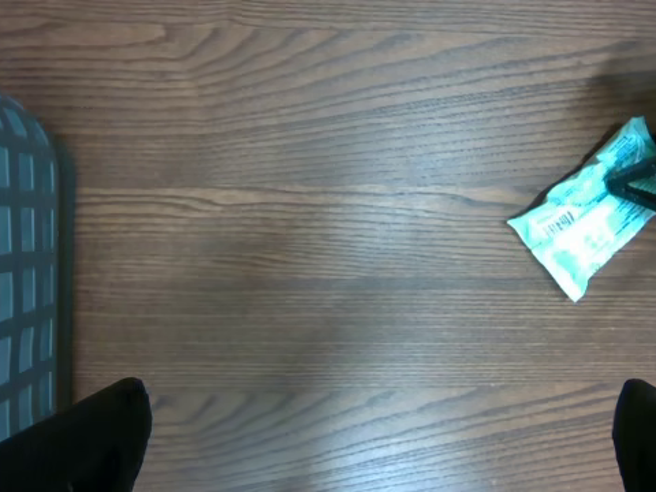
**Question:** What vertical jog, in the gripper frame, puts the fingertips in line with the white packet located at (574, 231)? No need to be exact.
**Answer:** down 7 cm

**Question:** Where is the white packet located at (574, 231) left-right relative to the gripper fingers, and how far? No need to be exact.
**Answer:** right 16 cm

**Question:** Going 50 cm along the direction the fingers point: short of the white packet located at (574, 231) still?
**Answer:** no

